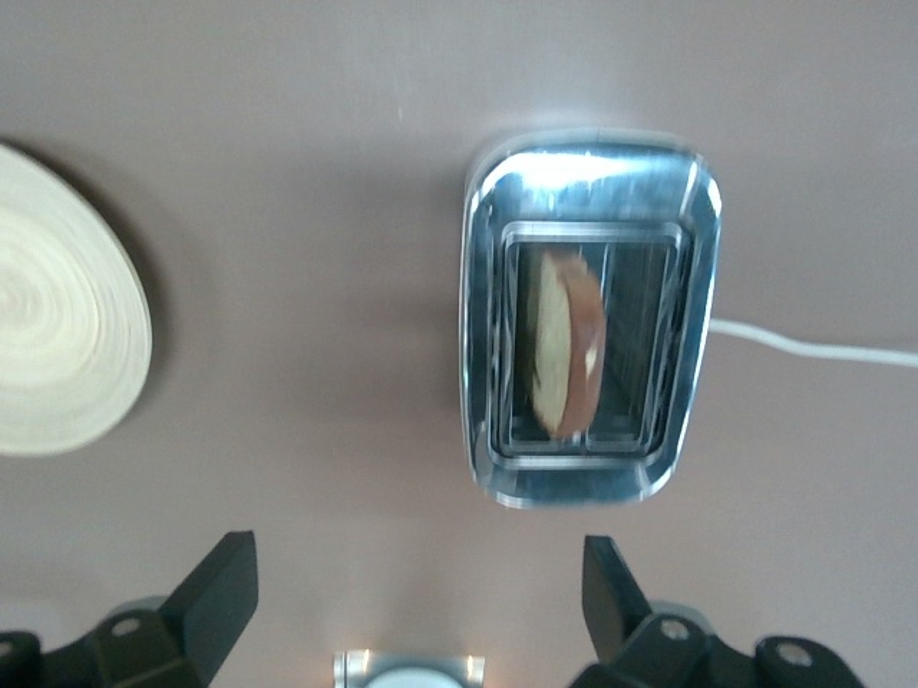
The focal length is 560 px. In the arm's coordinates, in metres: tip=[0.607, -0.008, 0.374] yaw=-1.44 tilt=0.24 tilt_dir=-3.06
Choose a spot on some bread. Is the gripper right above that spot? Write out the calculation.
Bread: at (561, 344)
Going straight down, the gripper lands at: (451, 268)
Error right in the picture ≈ 0.065 m
Error up in the picture ≈ 0.007 m (measured parallel to the ground, though from here the point appears below the landing spot)
Picture right, in the arm's axes = (cos(yaw), sin(yaw)) = (cos(-1.44), sin(-1.44)) = (0.130, -0.991)
Picture up, in the arm's axes = (-sin(yaw), cos(yaw)) = (0.991, 0.130)
Move = error right · picture right + error up · picture up = 0.065 · (0.130, -0.991) + 0.007 · (0.991, 0.130) = (0.015, -0.064) m
Target = tip + move = (0.607, -0.008) + (0.015, -0.064) = (0.622, -0.072) m
Distance to move = √(0.015² + (-0.064)²) = 0.066 m
Lined up (within 0.02 m)? 0.066 ≥ 0.02, so no
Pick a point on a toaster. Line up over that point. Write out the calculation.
Toaster: at (488, 287)
Going straight down, the gripper lands at: (451, 268)
Error right in the picture ≈ 0.026 m
Error up in the picture ≈ 0.030 m (measured parallel to the ground, though from here the point appears below the landing spot)
Picture right, in the arm's axes = (cos(yaw), sin(yaw)) = (cos(-1.44), sin(-1.44)) = (0.130, -0.991)
Picture up, in the arm's axes = (-sin(yaw), cos(yaw)) = (0.991, 0.130)
Move = error right · picture right + error up · picture up = 0.026 · (0.130, -0.991) + 0.030 · (0.991, 0.130) = (0.033, -0.022) m
Target = tip + move = (0.607, -0.008) + (0.033, -0.022) = (0.640, -0.030) m
Distance to move = √(0.033² + (-0.022)²) = 0.040 m
Already lined up (within 0.02 m)? 0.040 ≥ 0.02, so no
